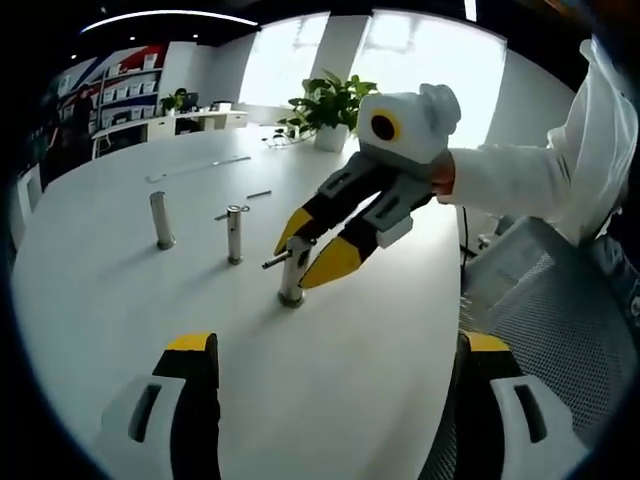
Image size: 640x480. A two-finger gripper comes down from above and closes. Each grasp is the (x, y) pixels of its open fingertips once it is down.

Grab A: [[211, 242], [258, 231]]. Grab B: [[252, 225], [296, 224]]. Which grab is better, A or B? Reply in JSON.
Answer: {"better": "A", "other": "finger_hits_object"}

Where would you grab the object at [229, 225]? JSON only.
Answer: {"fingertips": [[203, 240], [262, 230]]}

